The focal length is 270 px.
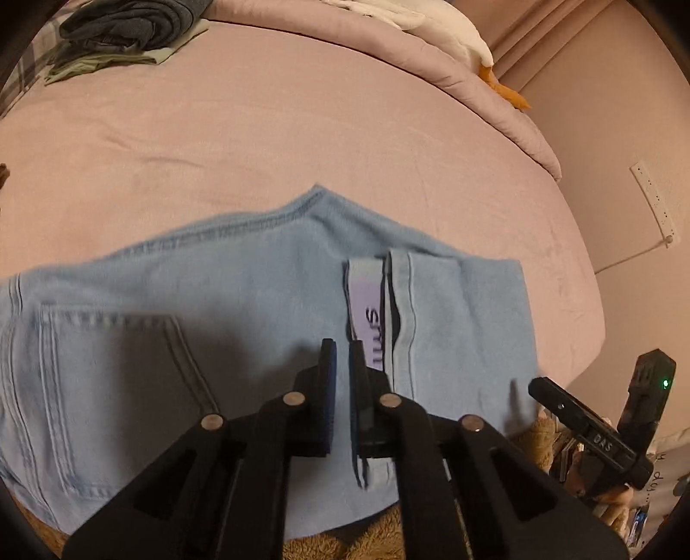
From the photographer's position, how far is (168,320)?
0.118m

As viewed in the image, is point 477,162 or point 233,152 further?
point 477,162

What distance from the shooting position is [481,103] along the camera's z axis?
512 millimetres

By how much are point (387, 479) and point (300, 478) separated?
0.187 ft

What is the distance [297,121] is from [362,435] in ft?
0.889

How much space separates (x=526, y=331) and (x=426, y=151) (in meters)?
0.257

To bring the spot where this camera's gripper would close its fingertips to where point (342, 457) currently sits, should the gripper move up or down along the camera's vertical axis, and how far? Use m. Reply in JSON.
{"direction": "down", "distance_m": 0.071}

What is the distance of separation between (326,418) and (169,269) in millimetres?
119

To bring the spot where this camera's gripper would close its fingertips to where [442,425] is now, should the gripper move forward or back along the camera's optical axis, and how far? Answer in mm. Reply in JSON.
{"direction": "back", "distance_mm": 61}

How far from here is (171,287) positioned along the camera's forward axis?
0.407ft

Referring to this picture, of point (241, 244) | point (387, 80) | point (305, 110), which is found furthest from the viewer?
point (387, 80)

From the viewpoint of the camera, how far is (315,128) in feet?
0.783

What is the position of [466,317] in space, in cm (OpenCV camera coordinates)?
(9.6, 3.0, 19.3)

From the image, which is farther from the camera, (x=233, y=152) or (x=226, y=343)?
(x=233, y=152)

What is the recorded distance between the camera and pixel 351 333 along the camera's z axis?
0.161 meters

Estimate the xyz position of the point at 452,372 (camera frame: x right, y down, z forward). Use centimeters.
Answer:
(7.8, 6.7, 17.2)

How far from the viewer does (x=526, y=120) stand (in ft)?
2.087

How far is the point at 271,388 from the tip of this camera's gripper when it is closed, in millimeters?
47

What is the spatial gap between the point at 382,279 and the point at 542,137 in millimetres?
1024

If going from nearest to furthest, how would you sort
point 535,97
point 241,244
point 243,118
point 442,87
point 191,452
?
point 191,452 → point 241,244 → point 243,118 → point 442,87 → point 535,97

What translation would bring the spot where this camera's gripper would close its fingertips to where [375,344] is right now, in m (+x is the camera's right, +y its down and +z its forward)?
(0.019, 0.005, 0.029)

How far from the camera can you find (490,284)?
0.216 m

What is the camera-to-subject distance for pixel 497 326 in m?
0.205

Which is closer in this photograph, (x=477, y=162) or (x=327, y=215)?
(x=327, y=215)

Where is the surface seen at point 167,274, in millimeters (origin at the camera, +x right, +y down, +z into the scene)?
(-101, -4, 125)

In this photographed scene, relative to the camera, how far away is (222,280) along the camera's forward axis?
0.138 m
